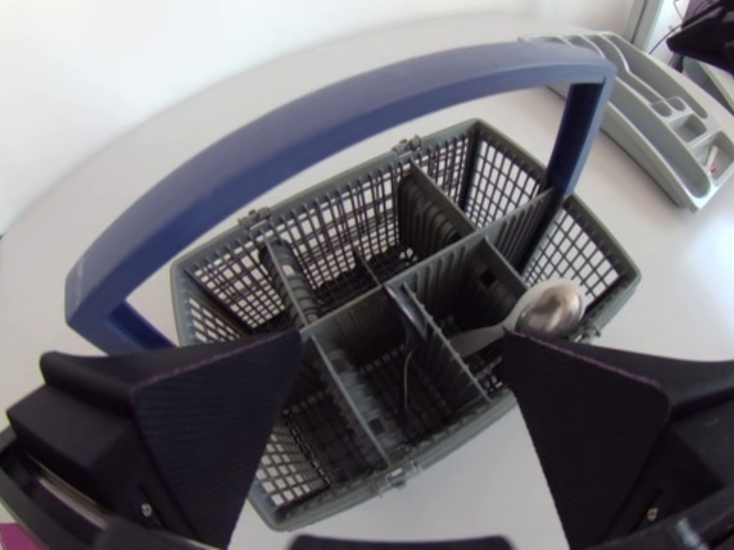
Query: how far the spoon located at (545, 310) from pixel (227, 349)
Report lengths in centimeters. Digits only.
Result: 12.8
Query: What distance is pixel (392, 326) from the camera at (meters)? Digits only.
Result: 0.208
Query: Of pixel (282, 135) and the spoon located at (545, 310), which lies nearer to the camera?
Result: pixel (282, 135)
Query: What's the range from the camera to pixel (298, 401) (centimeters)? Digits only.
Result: 23.8
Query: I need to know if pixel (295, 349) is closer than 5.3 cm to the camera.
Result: No.
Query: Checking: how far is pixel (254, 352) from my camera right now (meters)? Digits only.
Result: 0.081
